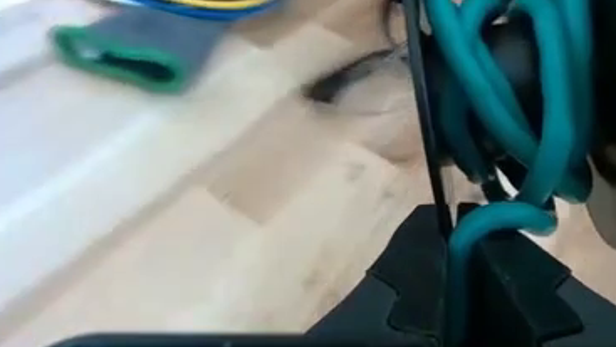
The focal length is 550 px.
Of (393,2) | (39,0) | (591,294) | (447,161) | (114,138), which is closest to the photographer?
(591,294)

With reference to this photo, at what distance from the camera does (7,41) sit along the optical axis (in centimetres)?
33.7

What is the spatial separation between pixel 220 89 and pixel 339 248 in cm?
12.8

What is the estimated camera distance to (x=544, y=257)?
0.245ft

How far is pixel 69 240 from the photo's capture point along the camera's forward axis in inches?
10.35

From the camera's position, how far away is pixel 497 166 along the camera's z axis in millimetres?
102

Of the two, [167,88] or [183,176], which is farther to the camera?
[167,88]

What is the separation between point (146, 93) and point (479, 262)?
0.282 m

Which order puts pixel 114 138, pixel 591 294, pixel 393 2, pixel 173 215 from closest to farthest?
pixel 591 294 → pixel 173 215 → pixel 114 138 → pixel 393 2

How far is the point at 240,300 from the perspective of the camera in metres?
0.255

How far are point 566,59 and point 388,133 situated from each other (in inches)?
9.76

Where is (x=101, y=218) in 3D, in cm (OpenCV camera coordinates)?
(-9.5, 2.1, 27.2)

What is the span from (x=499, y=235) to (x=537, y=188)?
0.49 inches

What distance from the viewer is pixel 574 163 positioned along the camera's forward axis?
0.094 metres

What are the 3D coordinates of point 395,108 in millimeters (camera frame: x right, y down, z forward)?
(58, -43, 353)

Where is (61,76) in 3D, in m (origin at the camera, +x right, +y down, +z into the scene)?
(-0.138, -0.056, 0.326)

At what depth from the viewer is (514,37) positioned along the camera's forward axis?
97 millimetres

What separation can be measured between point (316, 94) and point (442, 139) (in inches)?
9.72

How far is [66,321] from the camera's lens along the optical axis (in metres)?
0.240

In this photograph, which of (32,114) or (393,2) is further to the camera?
(393,2)

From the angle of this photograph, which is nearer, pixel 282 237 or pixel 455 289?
pixel 455 289

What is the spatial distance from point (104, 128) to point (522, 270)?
0.901ft

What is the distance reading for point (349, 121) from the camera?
1.110ft
